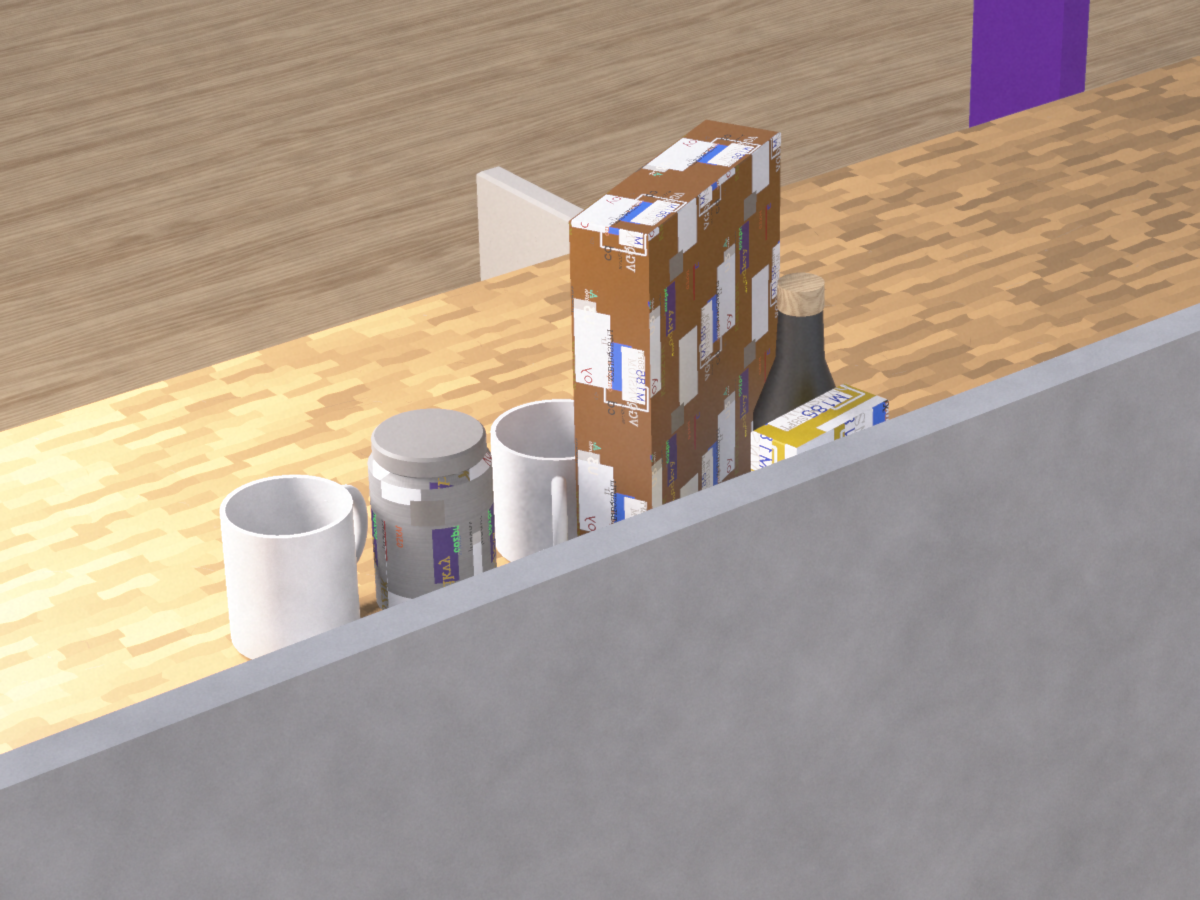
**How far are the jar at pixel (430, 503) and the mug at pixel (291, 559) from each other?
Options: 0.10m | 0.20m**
0.10m

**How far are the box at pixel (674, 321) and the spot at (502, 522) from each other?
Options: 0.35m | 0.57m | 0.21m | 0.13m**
0.21m

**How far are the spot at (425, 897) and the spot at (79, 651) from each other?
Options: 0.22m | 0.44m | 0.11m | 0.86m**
0.86m

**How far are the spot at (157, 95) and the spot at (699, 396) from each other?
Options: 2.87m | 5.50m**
2.87m

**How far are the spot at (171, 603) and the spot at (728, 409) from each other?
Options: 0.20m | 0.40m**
0.40m

